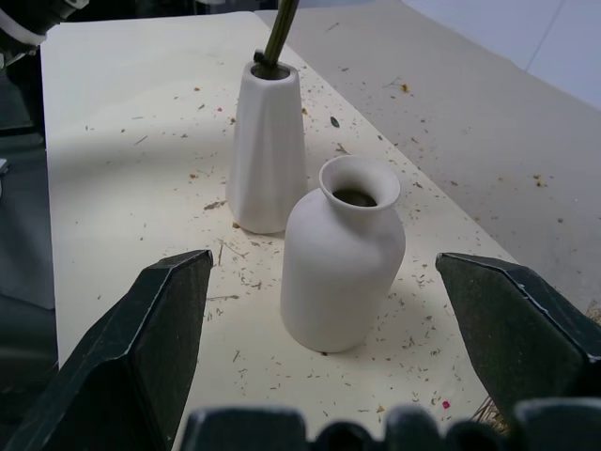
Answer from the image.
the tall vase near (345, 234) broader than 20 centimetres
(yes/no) no
